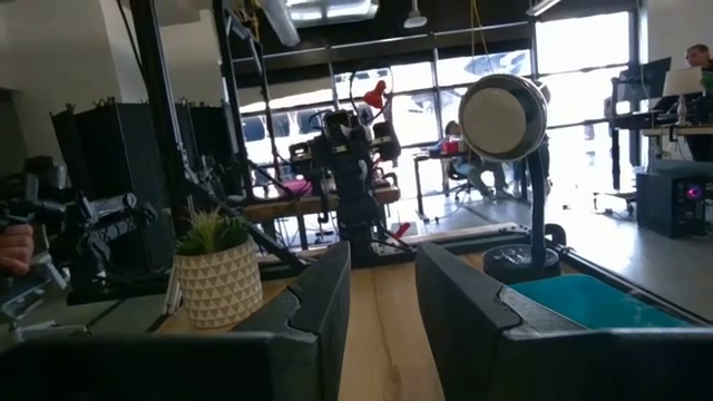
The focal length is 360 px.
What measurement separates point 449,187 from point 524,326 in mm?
4885

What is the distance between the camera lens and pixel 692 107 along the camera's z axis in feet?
10.871

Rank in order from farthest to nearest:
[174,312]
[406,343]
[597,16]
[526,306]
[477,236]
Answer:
[597,16], [477,236], [174,312], [406,343], [526,306]

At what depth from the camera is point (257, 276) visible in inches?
25.11

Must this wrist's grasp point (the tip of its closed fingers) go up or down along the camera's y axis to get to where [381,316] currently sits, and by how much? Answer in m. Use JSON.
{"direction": "down", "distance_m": 0.160}

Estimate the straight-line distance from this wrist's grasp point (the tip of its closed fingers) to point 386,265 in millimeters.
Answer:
673

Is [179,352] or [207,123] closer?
[179,352]

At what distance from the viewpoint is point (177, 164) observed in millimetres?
727

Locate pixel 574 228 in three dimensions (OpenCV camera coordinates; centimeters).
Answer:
(223.5, 30.4, 367.2)

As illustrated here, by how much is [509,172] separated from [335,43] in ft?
9.098

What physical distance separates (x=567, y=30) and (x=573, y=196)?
82.58 inches

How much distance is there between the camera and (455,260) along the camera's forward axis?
0.092 m

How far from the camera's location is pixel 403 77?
4780 mm

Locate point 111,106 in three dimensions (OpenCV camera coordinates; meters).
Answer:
(-2.293, -0.876, 3.405)

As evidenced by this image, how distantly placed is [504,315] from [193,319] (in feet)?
2.074

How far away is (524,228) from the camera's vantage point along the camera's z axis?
81.7 cm

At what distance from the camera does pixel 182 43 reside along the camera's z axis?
13.132 feet

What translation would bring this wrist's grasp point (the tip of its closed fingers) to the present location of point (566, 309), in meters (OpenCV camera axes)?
(0.257, 0.120, 0.345)

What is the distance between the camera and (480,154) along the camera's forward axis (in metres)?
0.558

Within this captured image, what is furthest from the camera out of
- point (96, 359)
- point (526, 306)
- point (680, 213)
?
point (680, 213)

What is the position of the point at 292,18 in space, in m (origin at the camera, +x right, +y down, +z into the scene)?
(-0.763, -2.221, 4.449)

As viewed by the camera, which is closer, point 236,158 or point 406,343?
point 406,343

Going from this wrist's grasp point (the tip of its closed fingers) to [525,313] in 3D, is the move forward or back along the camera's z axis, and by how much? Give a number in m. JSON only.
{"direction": "back", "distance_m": 0.044}

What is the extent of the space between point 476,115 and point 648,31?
5272 millimetres

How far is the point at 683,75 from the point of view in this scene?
3382 mm

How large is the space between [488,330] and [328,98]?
4.988 m

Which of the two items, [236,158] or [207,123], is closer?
[236,158]
